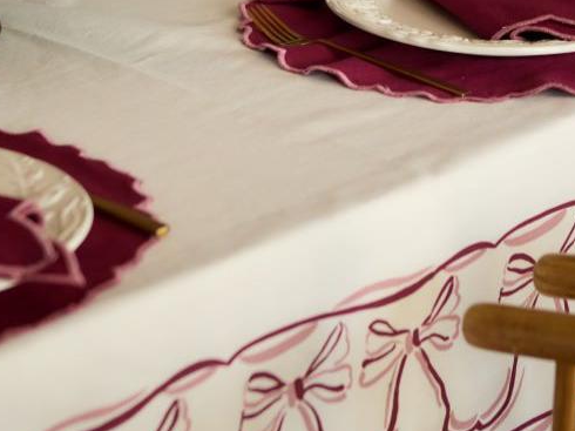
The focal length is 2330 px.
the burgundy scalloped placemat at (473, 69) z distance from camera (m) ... 1.8
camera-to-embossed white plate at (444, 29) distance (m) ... 1.8
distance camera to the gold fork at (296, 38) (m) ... 1.8
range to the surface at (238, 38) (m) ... 1.8
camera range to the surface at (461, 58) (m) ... 1.8
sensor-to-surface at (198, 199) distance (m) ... 1.6
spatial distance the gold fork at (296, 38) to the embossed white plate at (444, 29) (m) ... 0.1
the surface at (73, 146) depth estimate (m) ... 1.6
